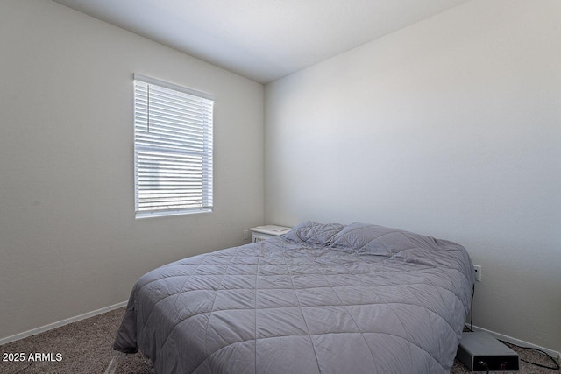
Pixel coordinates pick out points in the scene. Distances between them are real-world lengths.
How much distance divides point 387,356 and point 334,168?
221 centimetres

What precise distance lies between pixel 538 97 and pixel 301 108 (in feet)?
7.00

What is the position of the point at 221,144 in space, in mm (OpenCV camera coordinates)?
(-734, -533, 3184)

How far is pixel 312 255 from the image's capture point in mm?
2029

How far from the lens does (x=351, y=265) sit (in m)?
1.76

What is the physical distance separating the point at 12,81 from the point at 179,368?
2281 mm

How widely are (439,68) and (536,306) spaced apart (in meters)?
1.92

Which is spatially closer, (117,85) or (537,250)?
(537,250)

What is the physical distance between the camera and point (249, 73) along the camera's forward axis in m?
3.30

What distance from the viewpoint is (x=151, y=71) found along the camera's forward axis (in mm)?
2557

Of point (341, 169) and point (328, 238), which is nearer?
point (328, 238)

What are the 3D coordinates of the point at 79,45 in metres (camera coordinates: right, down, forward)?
(-1.68, -1.18, 2.14)

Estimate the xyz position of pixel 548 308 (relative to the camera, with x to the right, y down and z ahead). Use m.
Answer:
(1.82, 0.83, 1.74)

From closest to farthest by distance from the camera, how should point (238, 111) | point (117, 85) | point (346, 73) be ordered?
point (117, 85) → point (346, 73) → point (238, 111)

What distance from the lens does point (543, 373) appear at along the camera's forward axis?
156 centimetres

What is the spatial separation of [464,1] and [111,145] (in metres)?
3.17

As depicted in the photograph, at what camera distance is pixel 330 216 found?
116 inches

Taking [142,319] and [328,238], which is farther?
[328,238]

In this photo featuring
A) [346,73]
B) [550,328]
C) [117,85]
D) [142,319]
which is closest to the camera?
[142,319]

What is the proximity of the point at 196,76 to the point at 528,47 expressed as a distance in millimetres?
2920

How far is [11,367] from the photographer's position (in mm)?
1594

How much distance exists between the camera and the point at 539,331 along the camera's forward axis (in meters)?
1.77

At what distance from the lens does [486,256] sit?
1966mm
